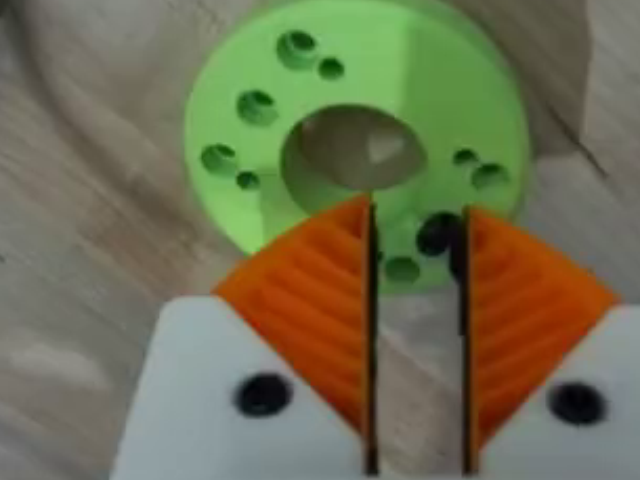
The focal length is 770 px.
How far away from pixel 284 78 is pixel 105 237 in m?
0.095

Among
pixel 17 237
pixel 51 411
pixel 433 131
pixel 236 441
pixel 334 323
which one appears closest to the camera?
pixel 236 441

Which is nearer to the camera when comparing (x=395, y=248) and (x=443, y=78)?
(x=443, y=78)

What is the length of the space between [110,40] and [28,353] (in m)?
0.131

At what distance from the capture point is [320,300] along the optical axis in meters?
0.169

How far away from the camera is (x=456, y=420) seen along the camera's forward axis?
27.3 cm

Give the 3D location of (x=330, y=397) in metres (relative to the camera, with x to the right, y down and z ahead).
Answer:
(0.002, 0.030, 0.148)

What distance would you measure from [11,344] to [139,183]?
0.301 feet

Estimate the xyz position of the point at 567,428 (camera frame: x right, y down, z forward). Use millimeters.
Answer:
(42, 32, 130)

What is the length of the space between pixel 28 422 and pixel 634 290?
0.228 m

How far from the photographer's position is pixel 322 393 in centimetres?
14.8

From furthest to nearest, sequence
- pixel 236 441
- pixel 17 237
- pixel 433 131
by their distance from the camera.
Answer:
pixel 17 237, pixel 433 131, pixel 236 441

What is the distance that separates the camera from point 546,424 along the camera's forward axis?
131 mm

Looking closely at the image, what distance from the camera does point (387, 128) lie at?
0.655 ft

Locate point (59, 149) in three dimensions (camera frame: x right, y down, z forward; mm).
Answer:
(-74, -26, 229)

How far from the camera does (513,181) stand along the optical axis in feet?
0.635

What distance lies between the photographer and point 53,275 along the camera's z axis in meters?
0.260

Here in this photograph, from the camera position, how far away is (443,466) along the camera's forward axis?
29.0 centimetres

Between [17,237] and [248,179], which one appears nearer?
[248,179]

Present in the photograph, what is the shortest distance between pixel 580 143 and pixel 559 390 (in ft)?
0.279

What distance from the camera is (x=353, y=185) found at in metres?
0.207

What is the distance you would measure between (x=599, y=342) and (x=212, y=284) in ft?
0.449
